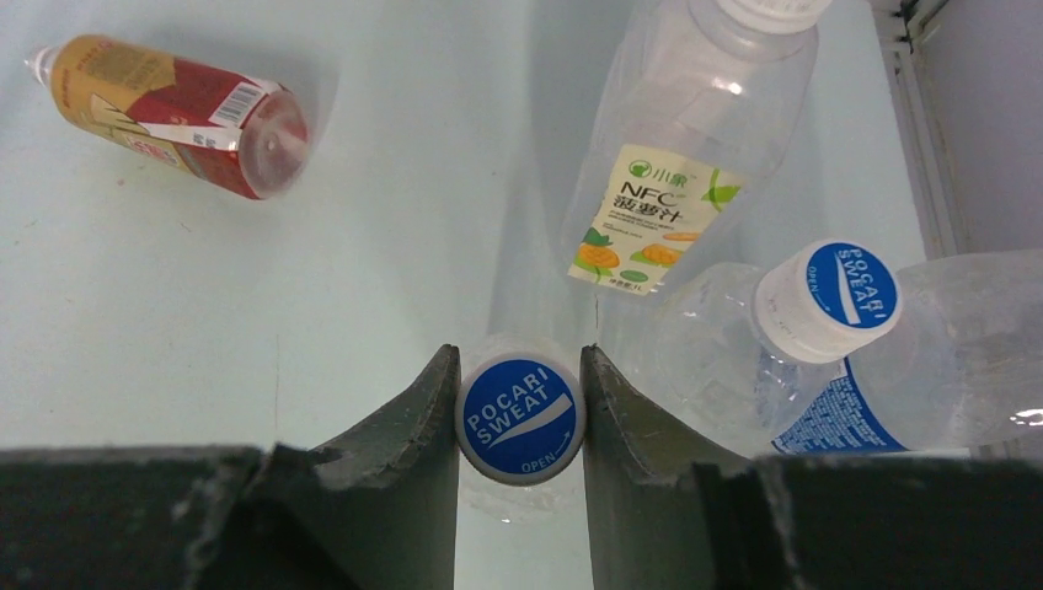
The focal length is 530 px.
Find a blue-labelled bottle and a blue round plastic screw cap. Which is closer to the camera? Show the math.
Blue-labelled bottle: at (861, 393), depth ≈ 19.9 cm
Blue round plastic screw cap: at (518, 420), depth ≈ 10.9 cm
Comparison: 10.9 < 19.9
Closer to the camera: blue round plastic screw cap
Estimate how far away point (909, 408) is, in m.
0.180
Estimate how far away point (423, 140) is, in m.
0.389
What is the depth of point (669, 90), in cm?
18.7
